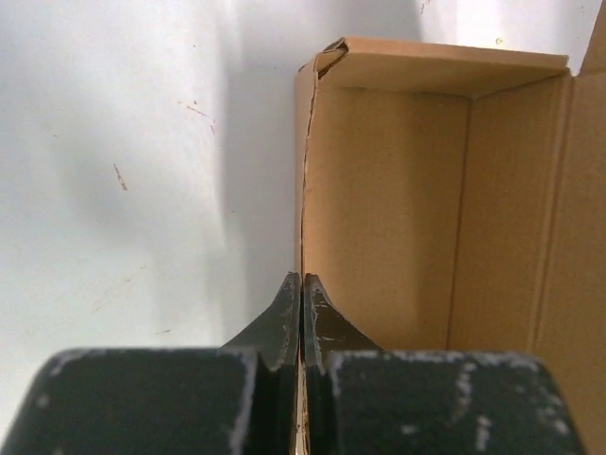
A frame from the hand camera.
(1) Measure the straight-line distance from the spot at (577, 318) to the spot at (255, 155). Report lengths in cm.
Solution: ~14.1 centimetres.
(2) How far is the spot at (227, 194) away from the spot at (269, 213) (cm)?
Solution: ~2.0 centimetres.
(3) For this image, determine the depth of the spot at (269, 213). Report lengths in cm.
Solution: ~15.9 centimetres.
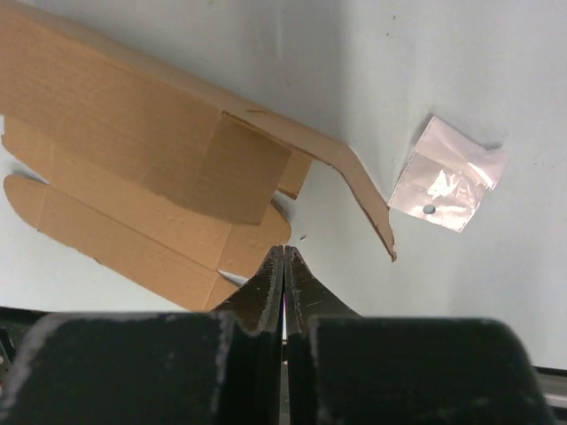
(4) Measure the straight-line distance from the spot at (245, 304) to the spot at (398, 190). Report lengths in cm.
Solution: ~17.2 centimetres.
(5) How far is the spot at (15, 194) away from the spot at (384, 165) (cm)?
Solution: ~33.4 centimetres.
(6) For this image, determine the depth of the spot at (548, 398). Report lengths in cm.
Solution: ~25.1 centimetres.
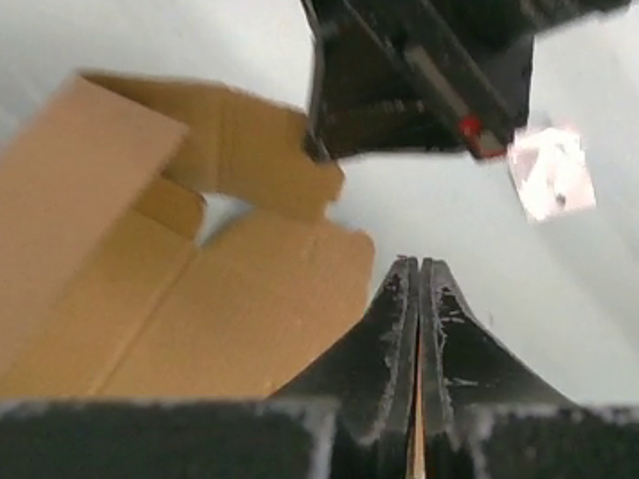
(7) Measure the straight-line distance from the spot at (614, 35) to the spot at (202, 298). Report lengths in cm.
Solution: ~34.1 centimetres.
(8) How far is the spot at (350, 186) away from the spot at (492, 256) (cm)?
Solution: ~8.7 centimetres.
(9) For this image, determine the depth of the spot at (323, 22). Report lengths in cm.
Solution: ~20.5 centimetres.
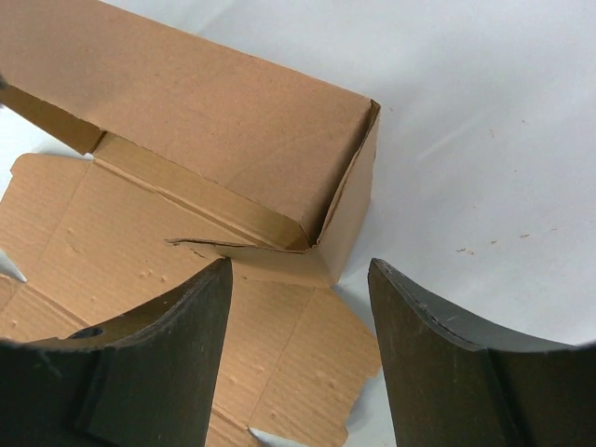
(10) Measure the straight-line distance from the spot at (528, 259) to the spot at (265, 176). Report lengths in cm.
Solution: ~14.4 centimetres.
(11) How far is the spot at (535, 118) away from the spot at (74, 30) (cm)?
Solution: ~22.0 centimetres.
(12) For this image, determine the depth of the spot at (422, 36). Report lengths in cm.
Solution: ~21.4 centimetres.
